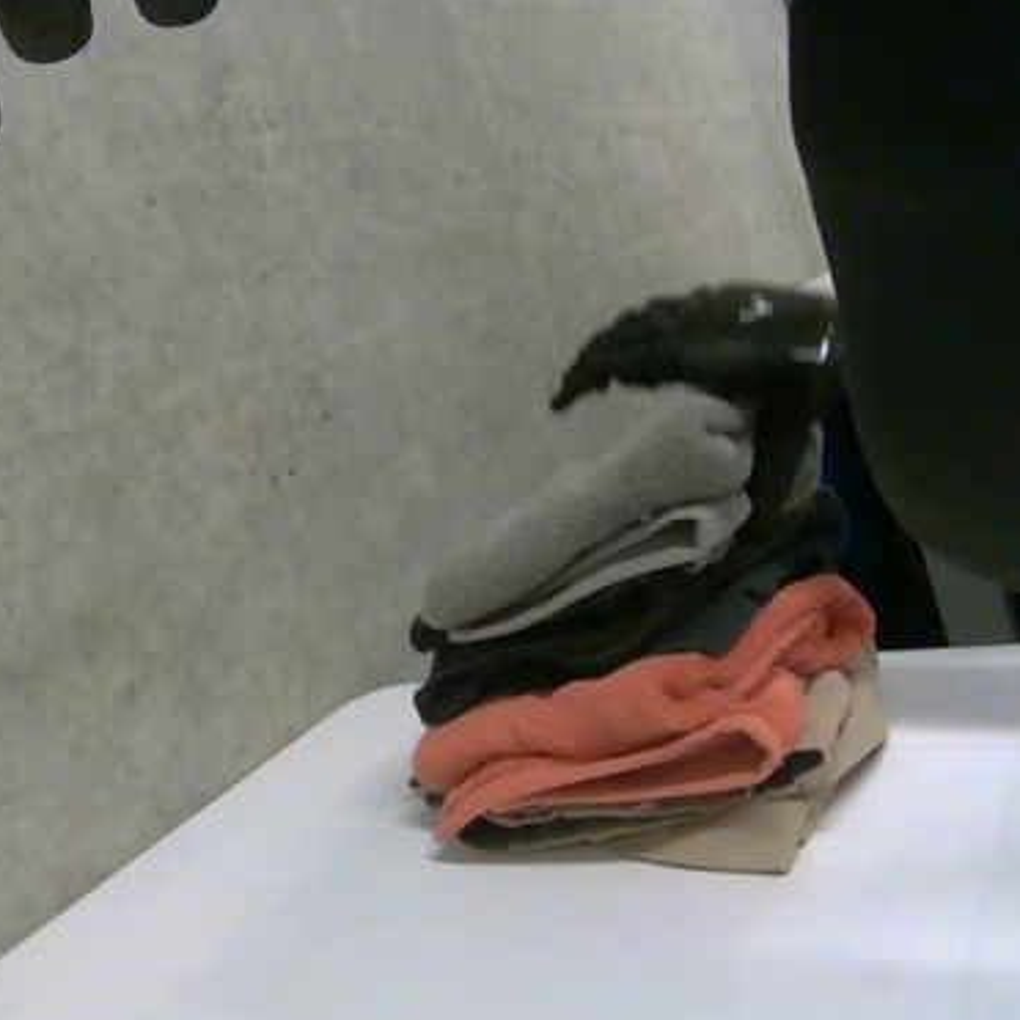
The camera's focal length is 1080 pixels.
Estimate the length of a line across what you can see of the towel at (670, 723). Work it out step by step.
Physical size ≈ 24.8 cm
Endpoints: (442, 813), (862, 649)
Size in the image = √((862 − 442)² + (813 − 649)²) = 451 px
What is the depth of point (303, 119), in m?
1.084
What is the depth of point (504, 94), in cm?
141.4
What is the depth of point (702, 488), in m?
0.529
